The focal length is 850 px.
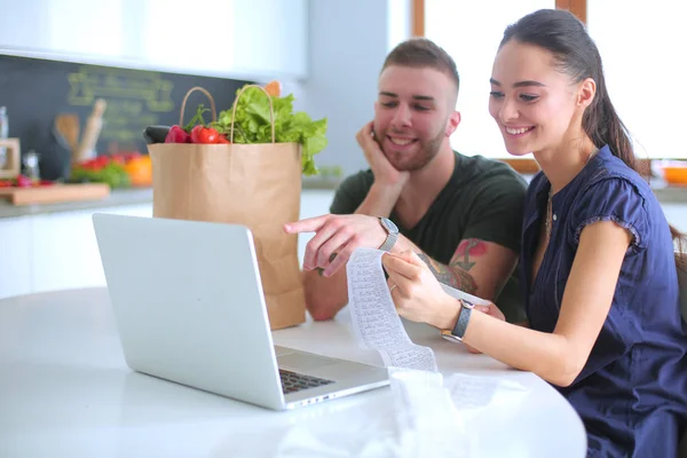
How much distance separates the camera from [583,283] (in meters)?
1.34

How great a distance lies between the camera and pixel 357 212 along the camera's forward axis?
2.09 metres

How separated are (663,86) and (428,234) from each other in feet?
7.66

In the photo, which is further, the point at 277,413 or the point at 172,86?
the point at 172,86

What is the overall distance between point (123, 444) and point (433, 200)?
128cm

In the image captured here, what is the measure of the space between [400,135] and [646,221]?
0.83 m

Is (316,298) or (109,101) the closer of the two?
(316,298)

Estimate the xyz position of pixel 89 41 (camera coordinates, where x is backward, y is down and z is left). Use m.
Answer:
(-3.41, -0.75, 1.01)

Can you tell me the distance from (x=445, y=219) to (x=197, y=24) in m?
2.24

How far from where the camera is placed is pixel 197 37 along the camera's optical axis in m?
3.90

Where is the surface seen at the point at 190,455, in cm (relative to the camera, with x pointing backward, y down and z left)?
(-94, 25, 17)

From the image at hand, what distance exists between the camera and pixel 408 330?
159cm

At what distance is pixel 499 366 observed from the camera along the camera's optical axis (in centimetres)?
133

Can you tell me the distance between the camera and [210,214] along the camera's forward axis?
1.46 metres

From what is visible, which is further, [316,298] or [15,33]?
[15,33]

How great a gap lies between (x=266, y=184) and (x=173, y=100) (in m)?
3.02

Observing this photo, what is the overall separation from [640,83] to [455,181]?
87.4 inches

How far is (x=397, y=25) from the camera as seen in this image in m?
4.38

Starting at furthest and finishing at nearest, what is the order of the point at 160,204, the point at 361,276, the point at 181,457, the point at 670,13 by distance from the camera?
the point at 670,13 > the point at 160,204 > the point at 361,276 > the point at 181,457

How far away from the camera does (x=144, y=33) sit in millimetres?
3641

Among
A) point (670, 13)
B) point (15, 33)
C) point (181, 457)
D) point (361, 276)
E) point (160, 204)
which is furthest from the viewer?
point (670, 13)

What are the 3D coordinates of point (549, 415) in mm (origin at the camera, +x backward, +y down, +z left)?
(-1067, 233, -257)

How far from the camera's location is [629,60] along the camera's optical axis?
3965 mm
